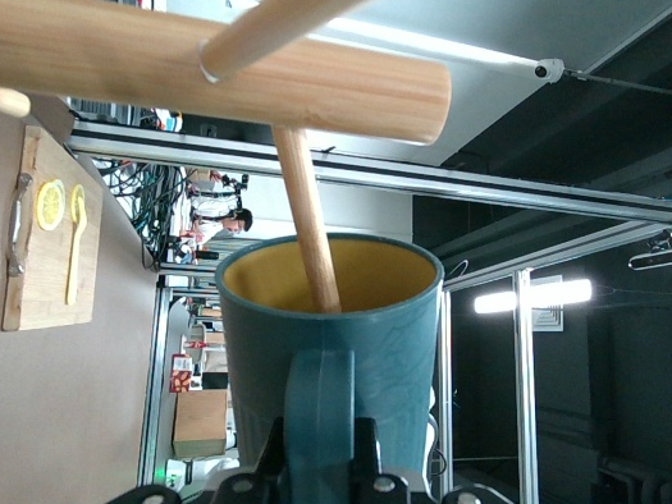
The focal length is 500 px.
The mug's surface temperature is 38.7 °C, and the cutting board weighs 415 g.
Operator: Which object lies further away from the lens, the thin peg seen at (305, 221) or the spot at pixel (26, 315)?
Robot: The spot at pixel (26, 315)
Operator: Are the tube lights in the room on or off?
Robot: On
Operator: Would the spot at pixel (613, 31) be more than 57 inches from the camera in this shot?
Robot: Yes
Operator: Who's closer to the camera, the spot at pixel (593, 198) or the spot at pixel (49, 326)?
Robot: The spot at pixel (49, 326)
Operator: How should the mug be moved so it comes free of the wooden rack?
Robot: Slide it off along the peg.
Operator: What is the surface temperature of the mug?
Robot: The mug's surface temperature is 38.7 °C.
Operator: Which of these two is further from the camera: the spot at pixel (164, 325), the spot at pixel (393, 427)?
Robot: The spot at pixel (164, 325)
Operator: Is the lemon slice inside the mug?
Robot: No
